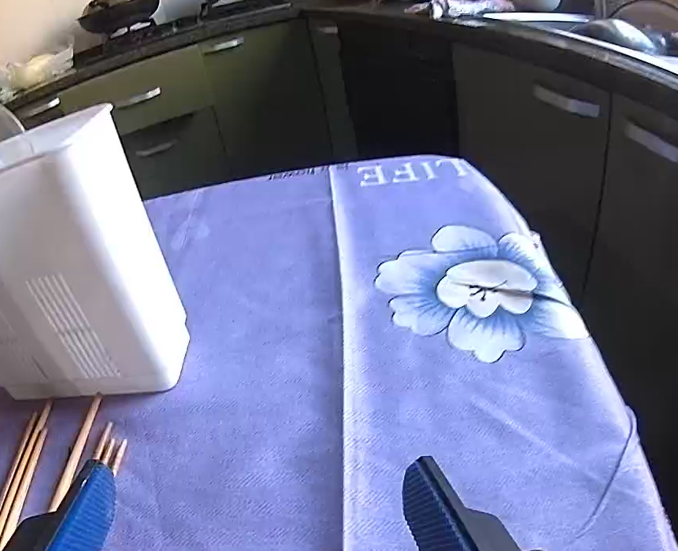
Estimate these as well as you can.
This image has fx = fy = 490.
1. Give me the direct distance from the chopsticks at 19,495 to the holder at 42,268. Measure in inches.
5.1in
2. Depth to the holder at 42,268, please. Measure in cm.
20.1cm
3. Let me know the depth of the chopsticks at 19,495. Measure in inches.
8.0in
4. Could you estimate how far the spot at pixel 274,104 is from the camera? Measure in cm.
165.4cm
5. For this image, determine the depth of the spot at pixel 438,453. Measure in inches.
8.4in
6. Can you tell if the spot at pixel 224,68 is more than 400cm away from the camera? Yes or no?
no
